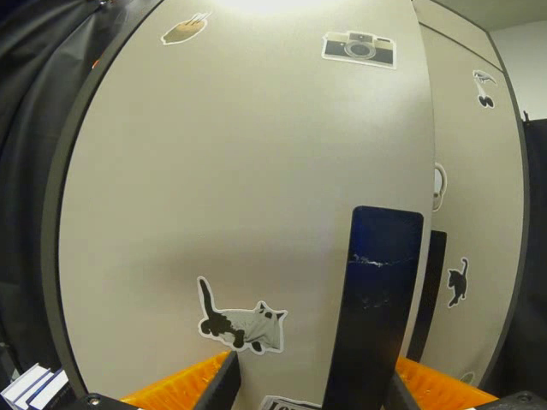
Question: What's the camera depth reading for the surface at (186, 76)?
Answer: about 143 mm

Question: What's the z-distance of the surface at (249, 134) from the camera?
Answer: about 135 mm

Question: From the camera, how far is the surface at (168, 308)?
Answer: about 127 mm

Question: Please tell me the depth of the surface at (129, 309) as seen from the camera.
Answer: about 129 mm

